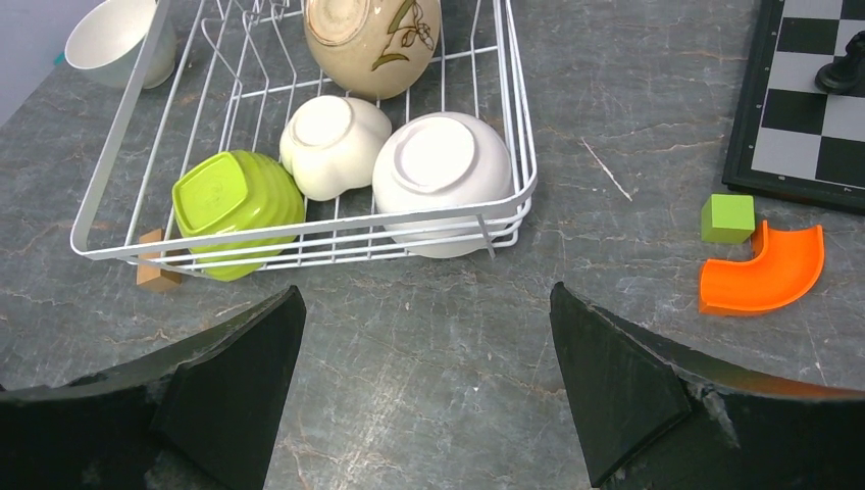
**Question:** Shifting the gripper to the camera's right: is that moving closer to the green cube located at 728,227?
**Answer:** yes

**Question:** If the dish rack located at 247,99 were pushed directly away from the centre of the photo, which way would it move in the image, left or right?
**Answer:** left

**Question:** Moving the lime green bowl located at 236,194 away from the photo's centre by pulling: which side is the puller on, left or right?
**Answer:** left

